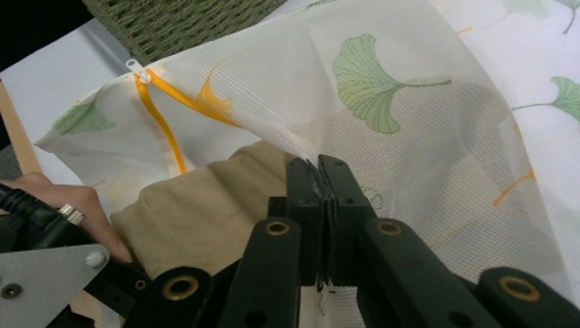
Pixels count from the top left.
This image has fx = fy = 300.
(1) i need the depth for the spot at (136, 30)
Answer in cm. Tell me briefly.
Solution: The spot at (136, 30) sits about 26.9 cm away.
(2) What's the distance to the spot at (565, 249) from the camera position in cm? Tell me briefly.
Solution: About 17.8 cm.
(3) Of the spot at (547, 51) and the spot at (383, 181), which lies nearer to the camera? Tell me briefly.
Solution: I'd say the spot at (383, 181).
(4) How far does the spot at (565, 261) lie from the point of view of this shot in cm? Tell me briefly.
Solution: That's 17.6 cm.
(5) Which lies at the greater depth: the spot at (251, 85) or the spot at (382, 235)? Tell me briefly.
Solution: the spot at (251, 85)
(6) Estimate how far the spot at (383, 181) lies from the spot at (251, 85) in the physical scene. Answer in cm. Tell me briefly.
Solution: Somewhere around 8.9 cm.
